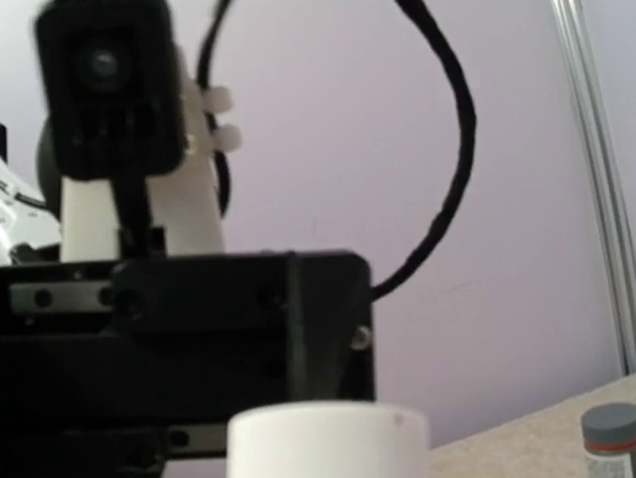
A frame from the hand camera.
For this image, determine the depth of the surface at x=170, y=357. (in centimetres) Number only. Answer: 19.3
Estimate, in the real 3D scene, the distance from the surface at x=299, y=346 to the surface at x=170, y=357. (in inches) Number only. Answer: 2.4
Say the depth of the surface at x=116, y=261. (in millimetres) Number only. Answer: 206
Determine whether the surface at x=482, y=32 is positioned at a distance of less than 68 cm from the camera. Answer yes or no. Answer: No
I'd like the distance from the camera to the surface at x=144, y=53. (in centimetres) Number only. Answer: 16.9
